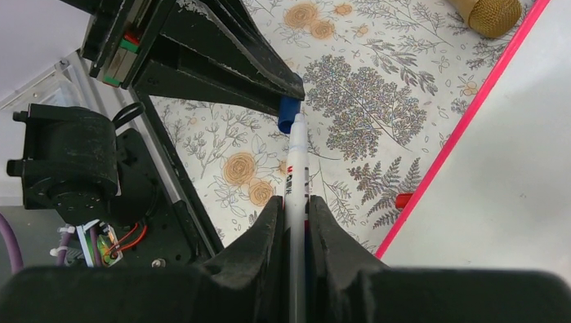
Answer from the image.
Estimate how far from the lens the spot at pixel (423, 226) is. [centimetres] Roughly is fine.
I'd say 24 cm.

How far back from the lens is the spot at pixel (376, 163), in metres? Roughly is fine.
0.35 m, roughly.

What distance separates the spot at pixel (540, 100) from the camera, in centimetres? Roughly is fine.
Estimated at 18 cm.

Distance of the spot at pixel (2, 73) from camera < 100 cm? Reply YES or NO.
YES

